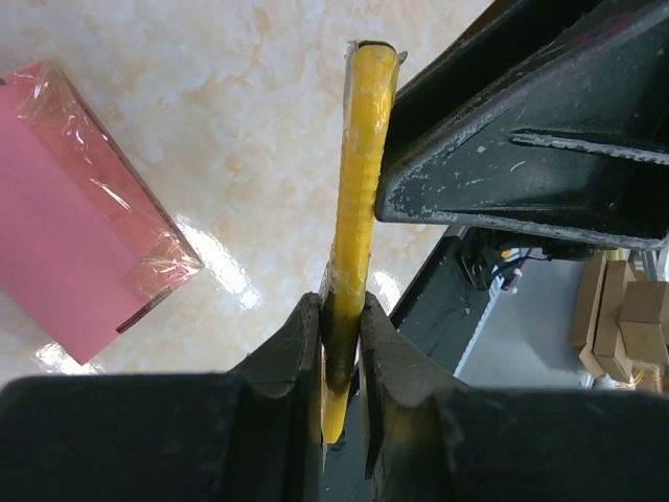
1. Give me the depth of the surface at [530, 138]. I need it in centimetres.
Roughly 9.4 centimetres.
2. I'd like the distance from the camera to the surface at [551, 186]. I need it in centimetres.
Roughly 10.5 centimetres.
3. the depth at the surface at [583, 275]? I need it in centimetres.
Roughly 80.7 centimetres.
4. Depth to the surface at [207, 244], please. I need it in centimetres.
Roughly 27.5 centimetres.
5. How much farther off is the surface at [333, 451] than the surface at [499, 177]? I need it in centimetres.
Roughly 25.6 centimetres.
